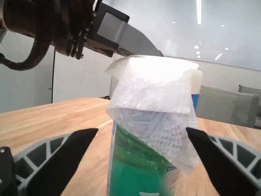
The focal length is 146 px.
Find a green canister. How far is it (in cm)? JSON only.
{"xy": [138, 175], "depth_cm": 15.9}
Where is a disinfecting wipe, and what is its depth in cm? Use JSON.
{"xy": [150, 96], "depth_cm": 12.7}
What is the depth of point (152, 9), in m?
2.548
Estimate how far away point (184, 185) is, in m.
0.258
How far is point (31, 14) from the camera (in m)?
0.114
